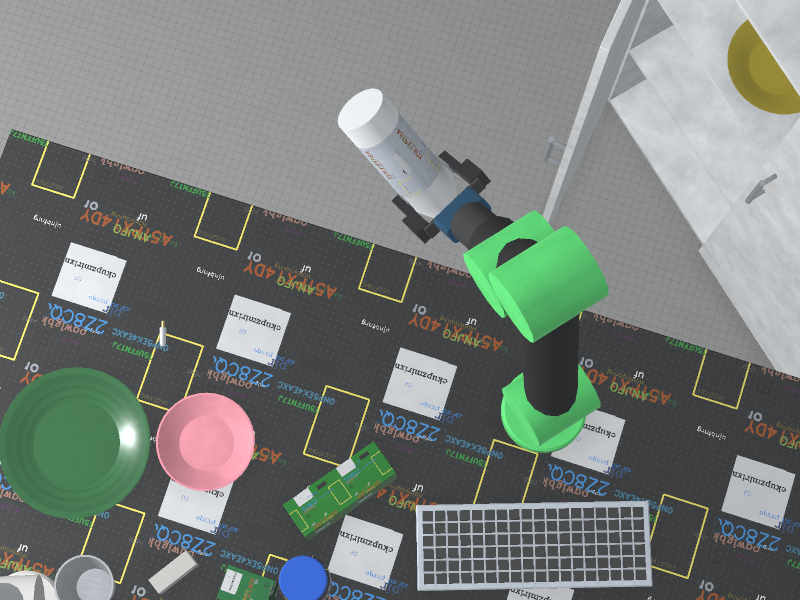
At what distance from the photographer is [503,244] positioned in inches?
90.07

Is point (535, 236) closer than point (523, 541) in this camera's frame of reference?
Yes

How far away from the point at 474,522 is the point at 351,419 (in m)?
0.25

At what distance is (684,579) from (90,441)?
94.0cm

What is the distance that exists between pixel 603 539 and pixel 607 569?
0.05m

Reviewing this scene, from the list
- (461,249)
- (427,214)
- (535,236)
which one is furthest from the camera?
(461,249)

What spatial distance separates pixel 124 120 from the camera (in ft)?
12.13

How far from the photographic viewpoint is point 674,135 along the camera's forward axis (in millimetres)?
3681

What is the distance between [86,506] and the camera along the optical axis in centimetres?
272.5

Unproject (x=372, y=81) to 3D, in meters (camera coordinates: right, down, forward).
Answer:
(-0.058, -0.457, 3.715)

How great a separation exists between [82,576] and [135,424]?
245 millimetres

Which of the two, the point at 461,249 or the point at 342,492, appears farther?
the point at 461,249

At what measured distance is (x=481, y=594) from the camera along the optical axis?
8.915ft

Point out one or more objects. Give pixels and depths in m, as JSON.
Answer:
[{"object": "keyboard", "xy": [533, 545], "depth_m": 2.718}, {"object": "bottle", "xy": [397, 152], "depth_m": 2.493}]

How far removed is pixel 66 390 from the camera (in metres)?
2.77

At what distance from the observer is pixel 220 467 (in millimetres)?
2749

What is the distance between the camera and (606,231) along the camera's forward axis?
365.4 centimetres

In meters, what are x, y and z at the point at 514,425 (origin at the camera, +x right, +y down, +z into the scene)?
(0.176, 0.193, 2.732)
